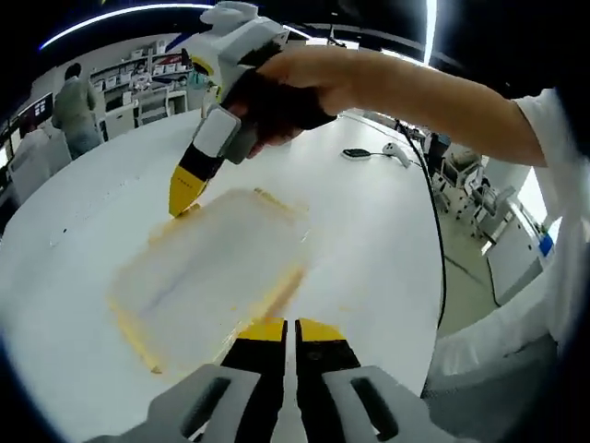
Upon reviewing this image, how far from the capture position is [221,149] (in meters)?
0.11

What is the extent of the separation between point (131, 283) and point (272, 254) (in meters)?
0.19

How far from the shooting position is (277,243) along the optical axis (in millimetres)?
255

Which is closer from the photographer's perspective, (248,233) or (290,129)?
(290,129)

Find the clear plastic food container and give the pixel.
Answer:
(217, 268)

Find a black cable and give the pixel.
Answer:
[434,212]

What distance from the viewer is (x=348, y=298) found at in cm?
21.0

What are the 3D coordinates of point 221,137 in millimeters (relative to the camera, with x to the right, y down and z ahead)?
(-42, -55, 103)

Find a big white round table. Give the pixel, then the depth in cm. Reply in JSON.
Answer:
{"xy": [369, 221], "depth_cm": 32.0}

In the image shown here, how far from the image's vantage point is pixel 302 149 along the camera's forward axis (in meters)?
0.52

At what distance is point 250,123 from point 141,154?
498 mm

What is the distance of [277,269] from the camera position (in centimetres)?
22.5

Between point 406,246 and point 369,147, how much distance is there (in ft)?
1.77

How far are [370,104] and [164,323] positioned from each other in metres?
0.28

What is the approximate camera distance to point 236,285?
201 millimetres

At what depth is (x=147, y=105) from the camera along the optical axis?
1743mm

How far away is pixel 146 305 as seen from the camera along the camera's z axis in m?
0.16

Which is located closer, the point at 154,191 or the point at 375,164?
the point at 154,191

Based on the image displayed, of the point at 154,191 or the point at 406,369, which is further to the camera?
the point at 154,191

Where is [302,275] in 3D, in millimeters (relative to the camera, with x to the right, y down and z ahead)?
(14, 55, 225)
